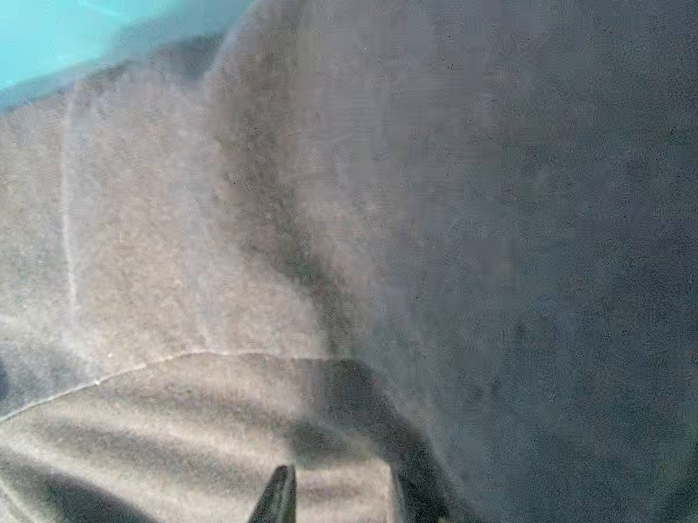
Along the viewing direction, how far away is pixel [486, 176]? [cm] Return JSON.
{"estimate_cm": 6.5}
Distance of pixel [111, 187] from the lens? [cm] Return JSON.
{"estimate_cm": 8.4}
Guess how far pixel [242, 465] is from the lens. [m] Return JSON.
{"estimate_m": 0.104}
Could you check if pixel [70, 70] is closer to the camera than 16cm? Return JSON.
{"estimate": true}
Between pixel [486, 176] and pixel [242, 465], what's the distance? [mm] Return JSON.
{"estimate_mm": 92}
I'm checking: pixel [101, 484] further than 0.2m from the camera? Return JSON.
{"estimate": false}
